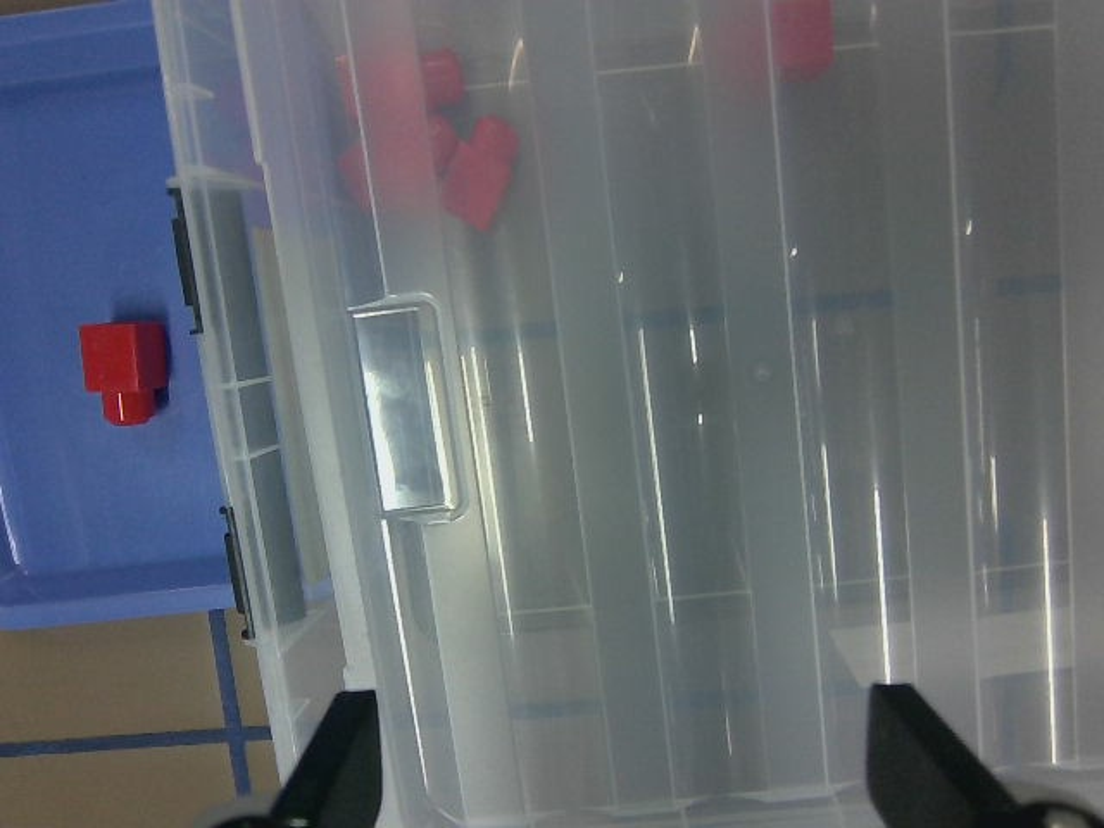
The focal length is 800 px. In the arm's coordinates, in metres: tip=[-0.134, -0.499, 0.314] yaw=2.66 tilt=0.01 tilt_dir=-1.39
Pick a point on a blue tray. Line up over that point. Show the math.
Blue tray: at (69, 207)
Spot straight below the gripper: (584, 458)
Error right in the picture ≈ -0.288 m
Error up in the picture ≈ 0.150 m
Picture right, in the arm's axes = (cos(yaw), sin(yaw)) = (cos(2.66), sin(2.66)) = (-0.886, 0.463)
Picture up, in the arm's axes = (-sin(yaw), cos(yaw)) = (-0.463, -0.886)
Move = error right × picture right + error up × picture up = -0.288 × (-0.886, 0.463) + 0.150 × (-0.463, -0.886) = (0.186, -0.266) m
Goal = tip + move = (-0.134, -0.499) + (0.186, -0.266) = (0.052, -0.765) m
Length of the move = √(0.186² + (-0.266)²) = 0.325 m
Already lined up (within 0.02 m)? 0.325 ≥ 0.02, so no
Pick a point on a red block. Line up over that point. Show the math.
Red block: at (125, 366)
Spot straight below the gripper: (584, 458)
Error right in the picture ≈ -0.249 m
Error up in the picture ≈ 0.060 m
Picture right, in the arm's axes = (cos(yaw), sin(yaw)) = (cos(2.66), sin(2.66)) = (-0.886, 0.463)
Picture up, in the arm's axes = (-sin(yaw), cos(yaw)) = (-0.463, -0.886)
Move = error right × picture right + error up × picture up = -0.249 × (-0.886, 0.463) + 0.060 × (-0.463, -0.886) = (0.193, -0.168) m
Goal = tip + move = (-0.134, -0.499) + (0.193, -0.168) = (0.059, -0.667) m
Length of the move = √(0.193² + (-0.168)²) = 0.256 m
Already lined up (within 0.02 m)? 0.256 ≥ 0.02, so no
